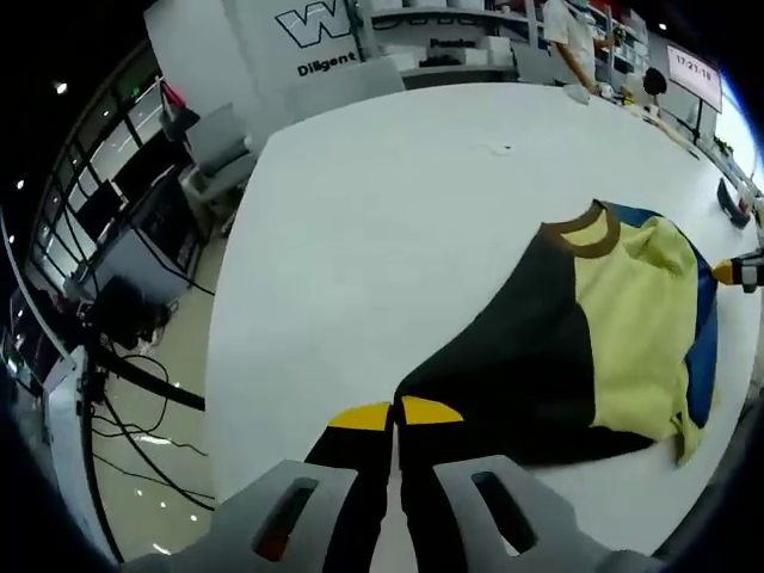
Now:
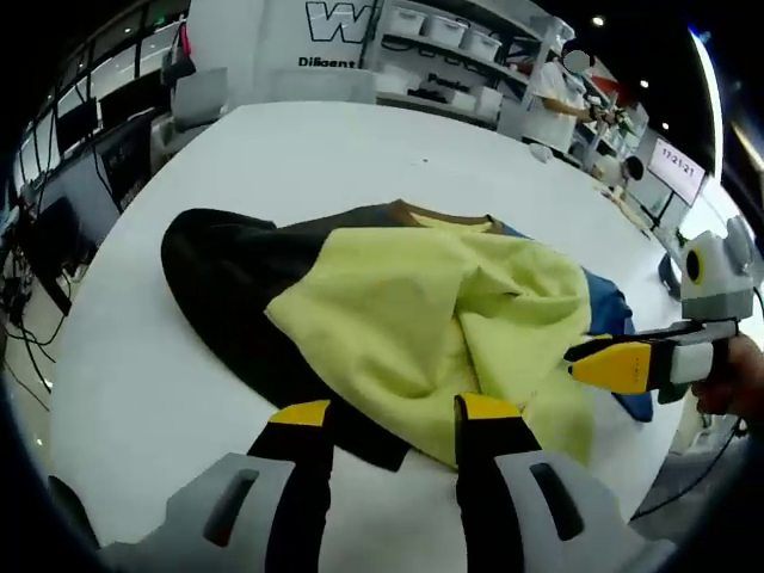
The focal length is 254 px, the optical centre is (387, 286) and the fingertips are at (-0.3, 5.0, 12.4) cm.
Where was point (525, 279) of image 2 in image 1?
[659, 260]
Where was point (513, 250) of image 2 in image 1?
[648, 239]
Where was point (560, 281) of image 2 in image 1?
[678, 251]
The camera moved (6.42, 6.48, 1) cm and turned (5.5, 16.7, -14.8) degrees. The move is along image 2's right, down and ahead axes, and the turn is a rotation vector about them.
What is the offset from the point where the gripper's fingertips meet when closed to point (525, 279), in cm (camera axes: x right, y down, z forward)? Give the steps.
In image 1: (659, 260)
Lens distortion: too large to triangulate
Estimated depth ≈ 20.8 cm
Right of the camera ≈ 12.6 cm
Down from the camera ≈ -0.6 cm
Offset = (right, down, depth) − fingertips = (12.6, -0.6, 20.8) − (-0.3, 5.0, 12.4) = (12.9, -5.6, 8.4) cm
Is that point where the fingertips would close? no
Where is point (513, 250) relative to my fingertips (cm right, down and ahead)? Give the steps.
In image 1: (648, 239)
Lens distortion: too large to triangulate
Estimated depth ≈ 21.2 cm
Right of the camera ≈ 11.6 cm
Down from the camera ≈ -3.3 cm
Offset = (right, down, depth) − fingertips = (11.6, -3.3, 21.2) − (-0.3, 5.0, 12.4) = (11.9, -8.3, 8.8) cm
Is that point where the fingertips would close? no
